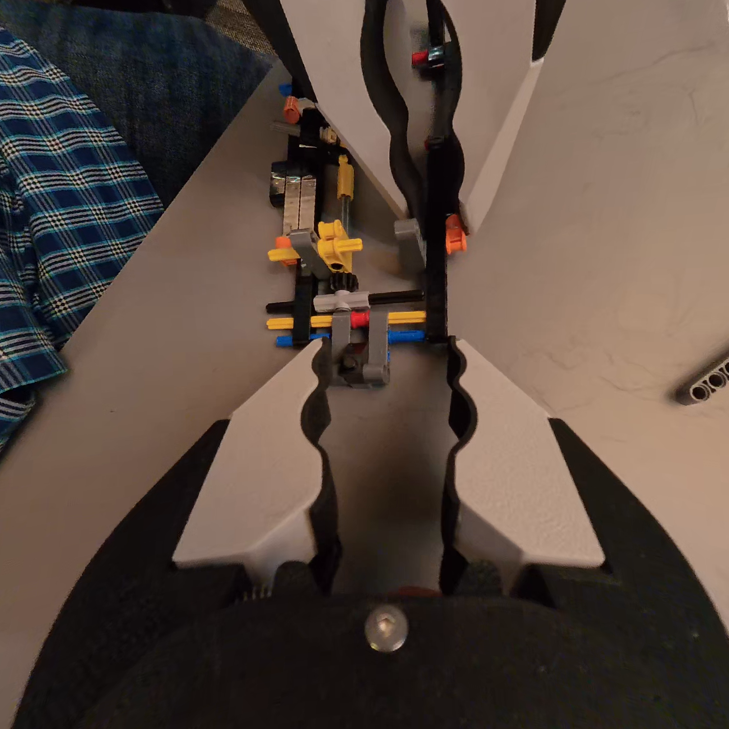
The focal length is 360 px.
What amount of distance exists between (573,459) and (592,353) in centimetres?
8.6

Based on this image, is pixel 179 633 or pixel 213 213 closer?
pixel 179 633

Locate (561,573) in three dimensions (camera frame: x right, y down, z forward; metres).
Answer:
(0.033, 0.035, 0.056)

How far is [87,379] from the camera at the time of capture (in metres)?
0.177

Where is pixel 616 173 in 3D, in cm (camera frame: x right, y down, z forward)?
(11.7, -8.8, 16.2)

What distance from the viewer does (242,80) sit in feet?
0.861

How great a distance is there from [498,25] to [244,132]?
0.496 ft

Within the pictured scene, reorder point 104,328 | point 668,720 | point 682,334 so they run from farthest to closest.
1. point 104,328
2. point 682,334
3. point 668,720

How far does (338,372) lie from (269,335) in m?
0.042

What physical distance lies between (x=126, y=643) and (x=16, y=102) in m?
0.290

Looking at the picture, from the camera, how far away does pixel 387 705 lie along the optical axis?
4.1 centimetres

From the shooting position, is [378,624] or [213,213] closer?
[378,624]

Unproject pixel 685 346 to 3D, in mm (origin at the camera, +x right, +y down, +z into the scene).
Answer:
(131, -7, 138)

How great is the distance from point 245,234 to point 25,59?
0.587 feet

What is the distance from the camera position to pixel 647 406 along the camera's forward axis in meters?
0.135

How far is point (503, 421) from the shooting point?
0.290 ft

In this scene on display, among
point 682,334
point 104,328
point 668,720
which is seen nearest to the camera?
point 668,720

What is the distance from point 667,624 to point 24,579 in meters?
0.218

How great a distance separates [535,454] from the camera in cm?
7.9

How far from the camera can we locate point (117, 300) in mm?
186

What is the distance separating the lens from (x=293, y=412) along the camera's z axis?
9.4 centimetres

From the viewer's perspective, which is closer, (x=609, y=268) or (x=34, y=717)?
(x=34, y=717)

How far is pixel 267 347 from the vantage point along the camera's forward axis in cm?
16.8
